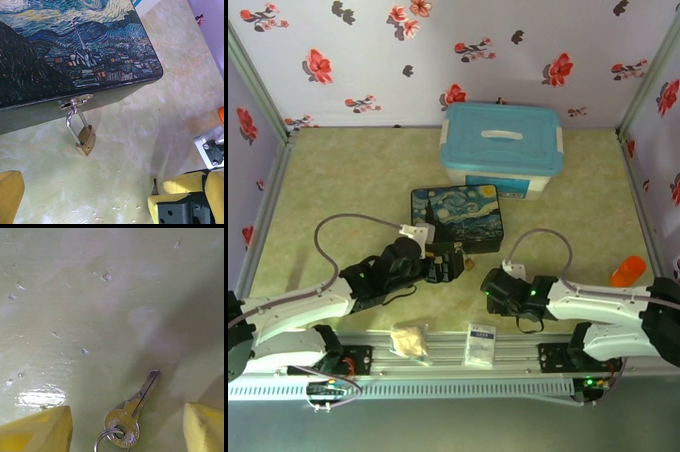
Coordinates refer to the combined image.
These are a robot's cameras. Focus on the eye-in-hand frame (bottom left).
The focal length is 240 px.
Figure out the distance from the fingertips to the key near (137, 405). Approximately 0.006 m
